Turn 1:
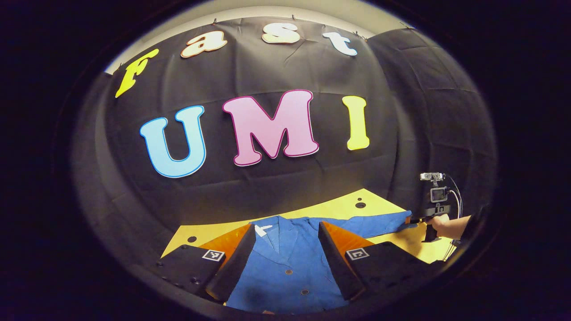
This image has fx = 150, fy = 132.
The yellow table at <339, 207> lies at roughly 63.2 cm from the camera.
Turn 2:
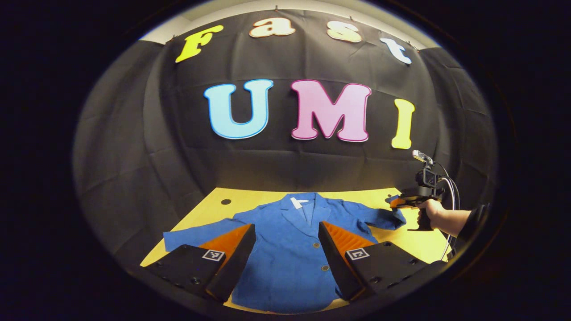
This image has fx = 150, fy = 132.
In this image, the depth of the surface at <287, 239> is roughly 42.9 cm.
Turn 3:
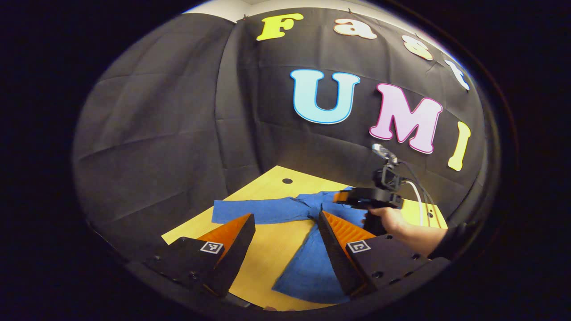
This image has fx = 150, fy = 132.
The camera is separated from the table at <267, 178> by 73.2 cm.
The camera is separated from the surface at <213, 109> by 68.6 cm.
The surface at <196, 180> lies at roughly 70.6 cm from the camera.
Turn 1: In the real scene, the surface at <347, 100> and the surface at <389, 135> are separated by 34.7 cm, point to point.
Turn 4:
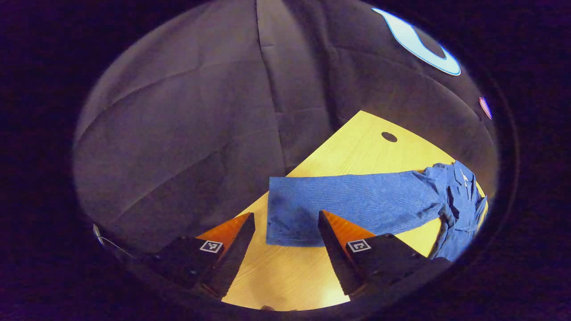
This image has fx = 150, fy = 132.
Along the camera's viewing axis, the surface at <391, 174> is 23.5 cm out.
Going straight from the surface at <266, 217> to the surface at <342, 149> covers 23.7 cm.
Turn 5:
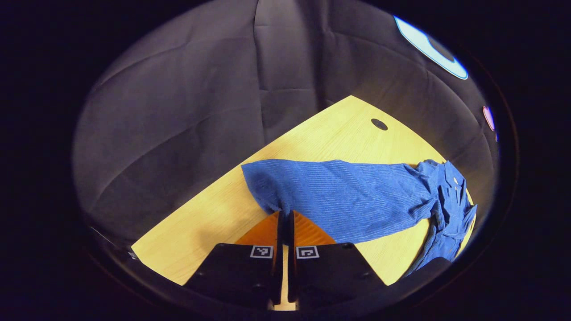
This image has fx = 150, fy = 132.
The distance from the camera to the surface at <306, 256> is 6.7 cm.
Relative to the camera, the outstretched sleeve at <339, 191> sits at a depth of 19.1 cm.
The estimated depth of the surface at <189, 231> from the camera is 13.5 cm.
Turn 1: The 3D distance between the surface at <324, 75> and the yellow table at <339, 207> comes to 69.2 cm.
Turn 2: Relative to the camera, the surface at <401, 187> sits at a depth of 66.1 cm.
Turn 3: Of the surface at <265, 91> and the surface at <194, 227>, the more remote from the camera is the surface at <265, 91>.
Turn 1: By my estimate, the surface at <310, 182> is 63.4 cm from the camera.
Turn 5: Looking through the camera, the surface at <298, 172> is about 20.1 cm away.
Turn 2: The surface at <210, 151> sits 70.0 cm from the camera.
